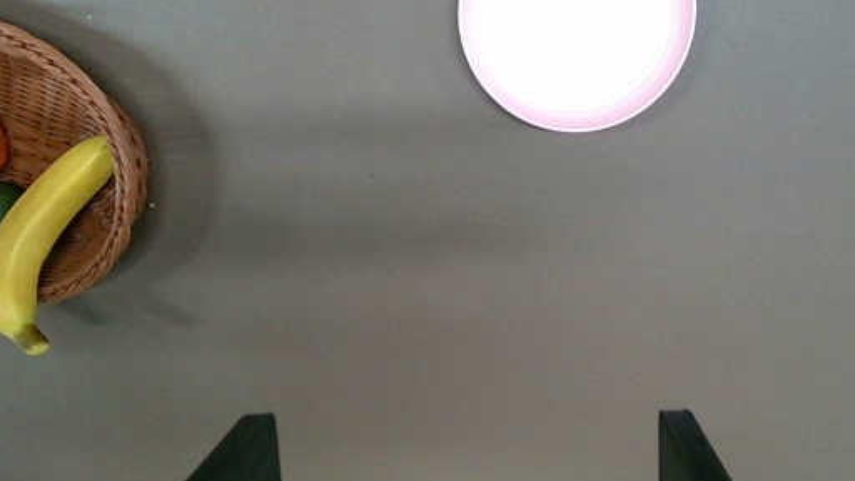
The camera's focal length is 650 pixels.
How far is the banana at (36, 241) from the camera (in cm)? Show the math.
True span ~ 16.4 cm
Edges: (3, 333), (72, 147)
Span in the image = sqrt((72 - 3)**2 + (333 - 147)**2) = 198 px
Depth = focal length * true span / span in the image = 650 * 16.4 / 198 = 53.8 cm
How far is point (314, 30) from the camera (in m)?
0.573
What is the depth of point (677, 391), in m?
0.633
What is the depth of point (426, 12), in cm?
56.4
